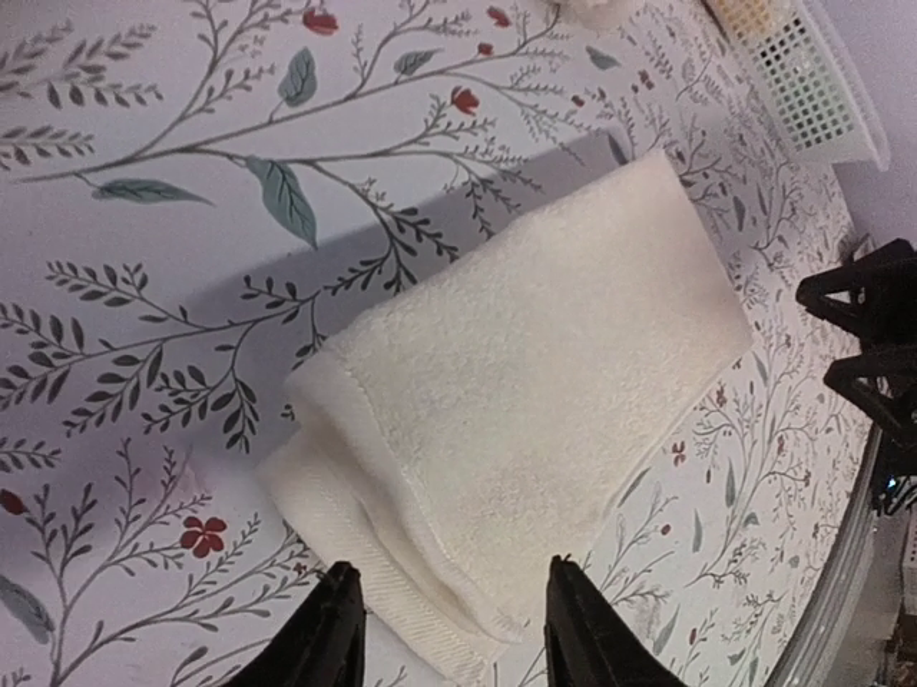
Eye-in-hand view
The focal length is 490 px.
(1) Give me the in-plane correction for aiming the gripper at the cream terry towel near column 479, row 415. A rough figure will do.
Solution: Right by 7 millimeters, up by 1 millimeter
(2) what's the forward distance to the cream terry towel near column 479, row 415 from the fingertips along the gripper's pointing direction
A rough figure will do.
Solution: 62 millimeters
